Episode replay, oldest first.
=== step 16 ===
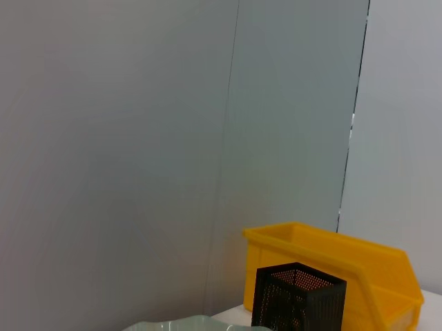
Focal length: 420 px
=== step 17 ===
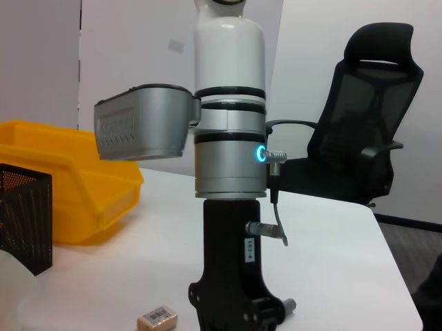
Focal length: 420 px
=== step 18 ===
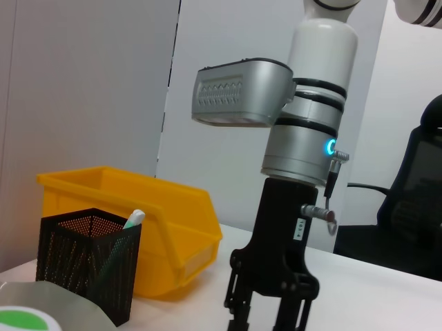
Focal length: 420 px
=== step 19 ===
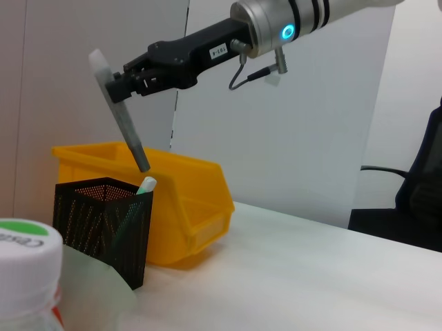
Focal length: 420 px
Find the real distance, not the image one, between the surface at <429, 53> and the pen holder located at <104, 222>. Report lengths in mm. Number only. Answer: 2390
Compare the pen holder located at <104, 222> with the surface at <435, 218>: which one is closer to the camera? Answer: pen holder located at <104, 222>
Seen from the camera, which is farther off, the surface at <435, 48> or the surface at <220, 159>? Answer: surface at <435, 48>
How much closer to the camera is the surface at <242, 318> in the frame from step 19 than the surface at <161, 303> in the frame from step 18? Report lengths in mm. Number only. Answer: 71
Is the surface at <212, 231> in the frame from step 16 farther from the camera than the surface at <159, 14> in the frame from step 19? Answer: no
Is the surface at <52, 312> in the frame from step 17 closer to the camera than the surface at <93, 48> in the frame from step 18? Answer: yes
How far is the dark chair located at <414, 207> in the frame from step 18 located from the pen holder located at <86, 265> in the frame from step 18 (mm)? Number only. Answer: 2079
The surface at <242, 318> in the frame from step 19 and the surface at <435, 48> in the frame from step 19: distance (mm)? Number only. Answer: 2333
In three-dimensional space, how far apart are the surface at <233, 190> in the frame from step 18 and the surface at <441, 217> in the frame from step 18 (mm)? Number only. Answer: 1593
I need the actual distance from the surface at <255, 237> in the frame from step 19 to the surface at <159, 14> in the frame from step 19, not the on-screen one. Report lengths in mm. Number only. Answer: 444
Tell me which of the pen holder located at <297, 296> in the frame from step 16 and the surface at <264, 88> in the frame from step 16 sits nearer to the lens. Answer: pen holder located at <297, 296> in the frame from step 16
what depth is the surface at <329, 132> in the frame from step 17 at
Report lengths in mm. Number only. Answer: 2307
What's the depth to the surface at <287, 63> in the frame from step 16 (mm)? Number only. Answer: 710
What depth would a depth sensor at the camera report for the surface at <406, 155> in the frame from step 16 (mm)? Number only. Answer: 852
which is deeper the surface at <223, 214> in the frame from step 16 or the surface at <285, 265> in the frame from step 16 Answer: surface at <223, 214> in the frame from step 16
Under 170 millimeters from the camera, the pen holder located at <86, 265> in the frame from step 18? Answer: no
